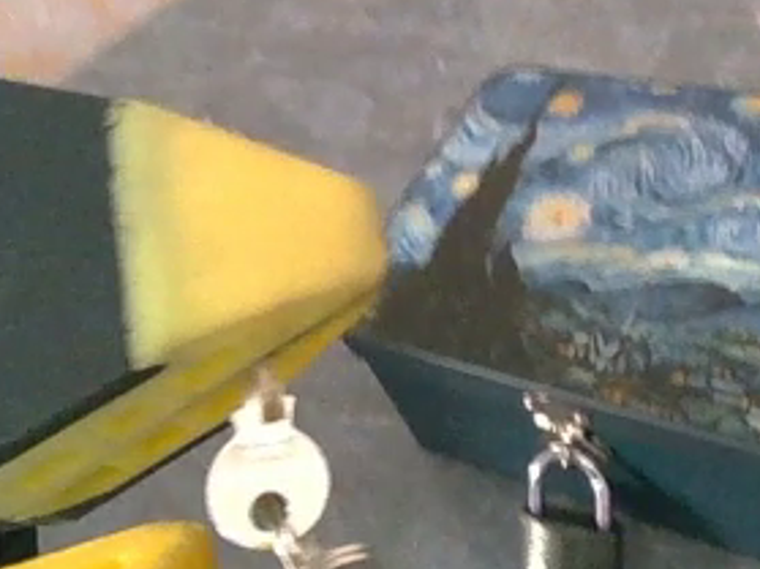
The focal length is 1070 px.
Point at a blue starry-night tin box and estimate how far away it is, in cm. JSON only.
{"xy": [715, 270], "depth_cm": 30.9}
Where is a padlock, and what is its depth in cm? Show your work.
Position in the image: (570, 543)
Opposite edges: (524, 533), (619, 533)
Size in the image = 619 - 524 = 95 px
Real size ~ 3.0 cm
Depth = focal length * real size / size in the image = 1070 * 3.0 / 95 = 33.8 cm
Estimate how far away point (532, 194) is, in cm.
35.3
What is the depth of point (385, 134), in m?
0.525
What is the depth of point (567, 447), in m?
0.313
